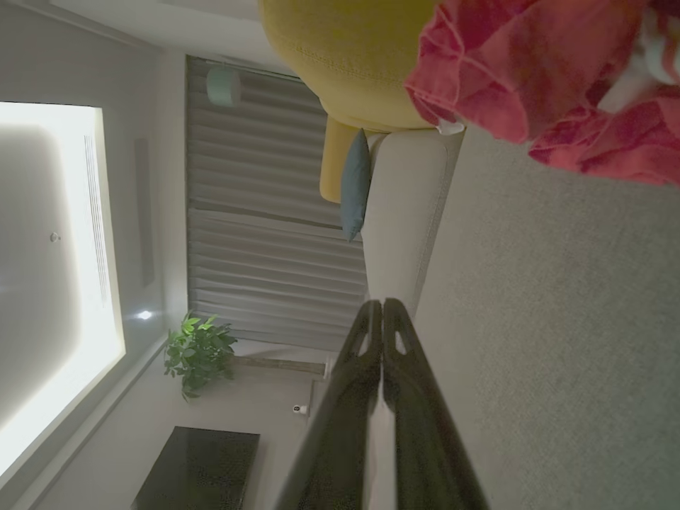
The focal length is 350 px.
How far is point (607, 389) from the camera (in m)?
0.155
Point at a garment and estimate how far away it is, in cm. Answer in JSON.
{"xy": [656, 103], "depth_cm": 12.7}
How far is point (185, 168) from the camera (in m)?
3.479
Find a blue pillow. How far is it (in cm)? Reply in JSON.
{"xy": [358, 165], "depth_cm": 174.3}
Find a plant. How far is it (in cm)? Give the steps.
Position in the image: (197, 351)
Opposite edges: (194, 397), (203, 323)
Size in pixels = √((203 − 194)² + (397 − 323)²) = 75 px
True size ≈ 73.6 cm
Distance from the camera = focal length × true size ÷ size in pixels = 350 × 73.6 ÷ 75 = 343.5 cm
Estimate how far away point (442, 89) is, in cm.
12.9
